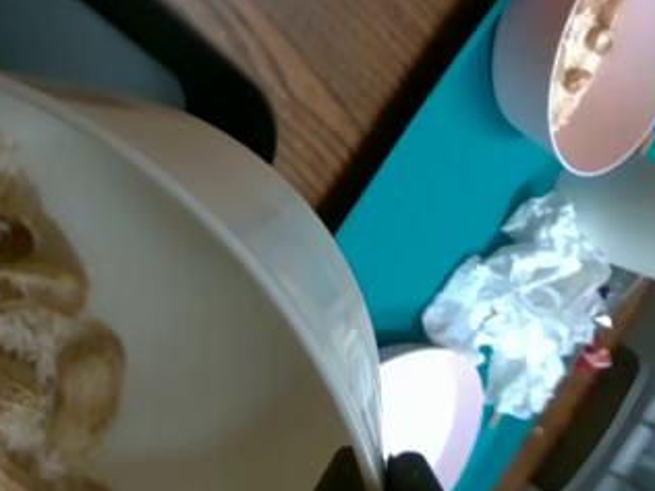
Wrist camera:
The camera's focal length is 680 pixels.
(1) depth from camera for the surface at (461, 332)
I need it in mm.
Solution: 395 millimeters
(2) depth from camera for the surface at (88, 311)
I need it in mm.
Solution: 125 millimeters
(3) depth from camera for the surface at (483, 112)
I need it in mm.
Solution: 331 millimeters
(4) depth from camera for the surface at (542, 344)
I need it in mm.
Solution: 424 millimeters
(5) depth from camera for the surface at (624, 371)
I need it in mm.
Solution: 586 millimeters
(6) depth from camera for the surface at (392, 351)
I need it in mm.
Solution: 360 millimeters
